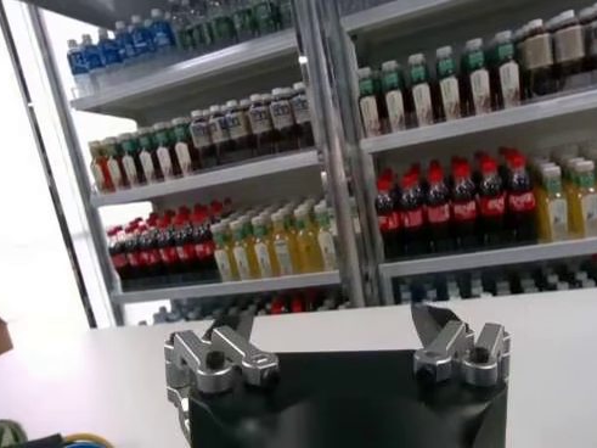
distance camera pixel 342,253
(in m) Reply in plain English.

That's 1.13 m.

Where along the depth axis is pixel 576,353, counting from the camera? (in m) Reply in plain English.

Roughly 0.45 m.

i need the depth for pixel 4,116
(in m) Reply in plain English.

Close to 2.42 m.

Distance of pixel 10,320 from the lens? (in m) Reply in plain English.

Maybe 2.78 m.

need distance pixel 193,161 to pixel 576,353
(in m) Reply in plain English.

About 1.18 m.

